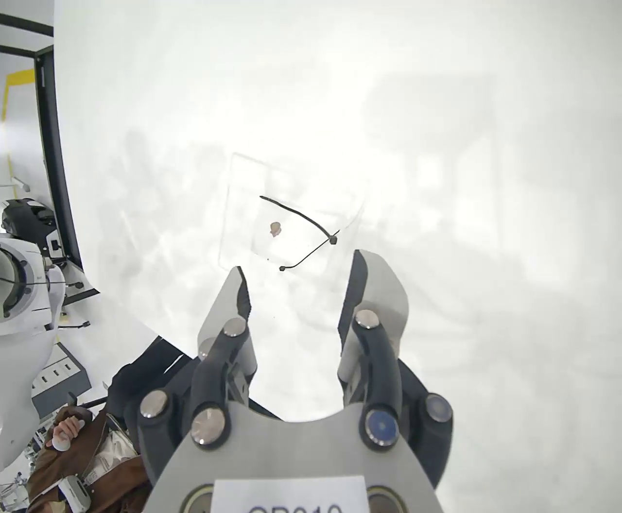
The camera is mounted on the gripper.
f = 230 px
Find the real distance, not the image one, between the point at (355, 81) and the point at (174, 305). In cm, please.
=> 33.4
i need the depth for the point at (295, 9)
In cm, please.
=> 15.7
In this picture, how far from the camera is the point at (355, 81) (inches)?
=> 6.1
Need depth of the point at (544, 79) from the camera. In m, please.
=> 0.112
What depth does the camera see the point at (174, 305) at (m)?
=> 0.321
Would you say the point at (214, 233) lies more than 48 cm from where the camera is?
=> no
